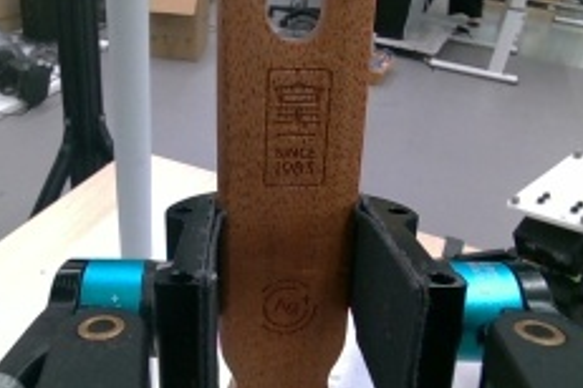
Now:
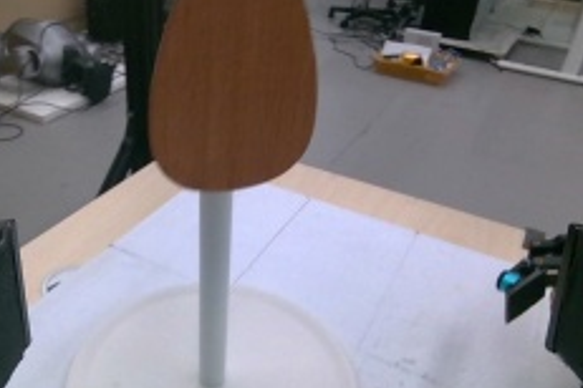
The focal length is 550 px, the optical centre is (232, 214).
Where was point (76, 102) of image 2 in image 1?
[12, 105]
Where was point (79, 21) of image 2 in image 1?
[13, 21]
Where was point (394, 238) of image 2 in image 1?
hidden
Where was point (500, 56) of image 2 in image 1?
[432, 55]
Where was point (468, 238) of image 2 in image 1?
hidden
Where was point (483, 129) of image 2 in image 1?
[416, 127]
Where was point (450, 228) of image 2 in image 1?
hidden
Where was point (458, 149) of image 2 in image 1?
[393, 148]
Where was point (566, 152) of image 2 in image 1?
[493, 148]
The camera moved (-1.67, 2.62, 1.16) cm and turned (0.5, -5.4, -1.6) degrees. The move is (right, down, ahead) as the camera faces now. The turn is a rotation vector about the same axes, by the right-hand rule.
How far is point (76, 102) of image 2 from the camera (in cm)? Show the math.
In image 1: (12, 105)
Lens distortion: small
With the camera's turn undone = (12, 105) rotated by (-0.5, 5.4, 1.6) degrees = (73, 108)
Disparity in y = 108 - 102 = 6 px, too small to triangulate
Depth by eye ≈ 235.7 cm
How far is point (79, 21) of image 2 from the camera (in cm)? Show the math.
In image 1: (13, 21)
Lens distortion: small
With the camera's turn undone = (13, 21) rotated by (-0.5, 5.4, 1.6) degrees = (77, 27)
Disparity in y = 27 - 21 = 6 px, too small to triangulate
Depth by eye ≈ 323.2 cm
